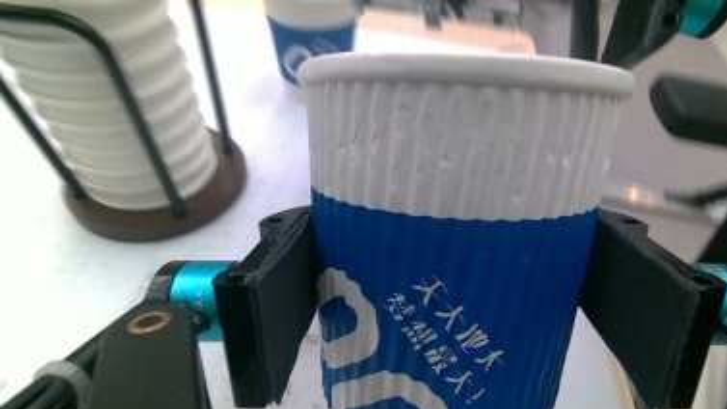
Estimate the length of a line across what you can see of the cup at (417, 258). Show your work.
Actual size ≈ 5.4 cm
Opposite edges: (321, 258), (587, 258)
Size in the image = 587 - 321 = 266 px
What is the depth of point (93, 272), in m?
0.233
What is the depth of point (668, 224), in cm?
119.1
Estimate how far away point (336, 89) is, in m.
0.071
